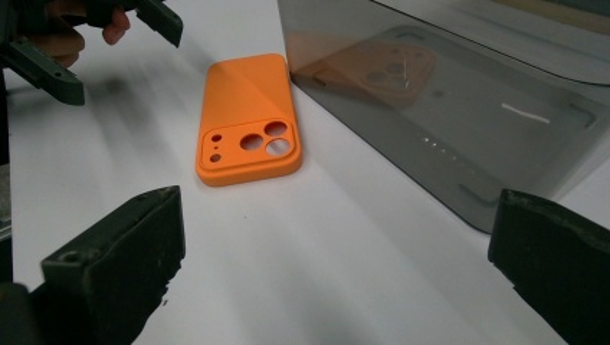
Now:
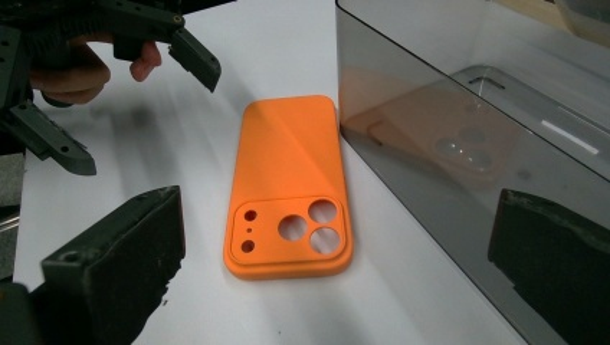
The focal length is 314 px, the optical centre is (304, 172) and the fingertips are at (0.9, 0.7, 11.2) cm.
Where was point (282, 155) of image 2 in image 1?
[241, 96]
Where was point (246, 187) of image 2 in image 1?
[212, 119]
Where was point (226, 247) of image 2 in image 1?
[197, 161]
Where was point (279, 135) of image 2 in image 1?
[237, 82]
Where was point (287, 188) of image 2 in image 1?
[246, 116]
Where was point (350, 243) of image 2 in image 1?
[298, 148]
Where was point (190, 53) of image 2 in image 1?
[155, 12]
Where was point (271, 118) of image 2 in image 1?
[230, 72]
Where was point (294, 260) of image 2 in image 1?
[253, 162]
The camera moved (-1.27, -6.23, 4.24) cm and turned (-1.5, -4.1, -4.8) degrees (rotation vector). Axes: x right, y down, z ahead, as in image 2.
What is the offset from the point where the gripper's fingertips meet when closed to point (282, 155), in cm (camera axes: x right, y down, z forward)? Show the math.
In image 1: (241, 96)
Lens distortion: small
With the camera's turn undone = (241, 96) rotated by (1.5, 4.1, 4.8) degrees = (271, 84)
Disparity in y = 84 - 155 = -71 px
Pixels from centre = 84 - 172 = -88 px
Depth = (focal length · move down - pixels from centre · move ahead) / disparity = (314 · (-6.23) - (-88) · 4.24) / (-71) = (-1956.22 - (-373.12)) / (-71) = -1583.1 / (-71) = 22.3 cm
Right of the camera = (x - centre x) · depth / focal length = (282 - 304) · 22.3 / 314 = -1.6 cm
Down from the camera = (y - centre y) · depth / focal length = (155 - 172) · 22.3 / 314 = -1.2 cm
Offset = (right, down, depth) - fingertips = (-1.6, -1.2, 22.3) - (0.9, 0.7, 11.2) = (-2.5, -1.9, 11.1) cm
Is that point where the fingertips would close? no
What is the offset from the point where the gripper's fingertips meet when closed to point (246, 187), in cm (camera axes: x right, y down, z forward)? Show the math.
In image 1: (212, 119)
Lens distortion: small
With the camera's turn undone = (212, 119) rotated by (1.5, 4.1, 4.8) degrees = (241, 105)
Disparity in y = 105 - 187 = -82 px
Pixels from centre = 105 - 172 = -67 px
Depth = (focal length · move down - pixels from centre · move ahead) / disparity = (314 · (-6.23) - (-67) · 4.24) / (-82) = (-1956.22 - (-284.08)) / (-82) = -1672.14 / (-82) = 20.4 cm
Right of the camera = (x - centre x) · depth / focal length = (246 - 304) · 20.4 / 314 = -3.8 cm
Down from the camera = (y - centre y) · depth / focal length = (187 - 172) · 20.4 / 314 = 1.0 cm
Offset = (right, down, depth) - fingertips = (-3.8, 1.0, 20.4) - (0.9, 0.7, 11.2) = (-4.7, 0.3, 9.2) cm
Is that point where the fingertips would close? no
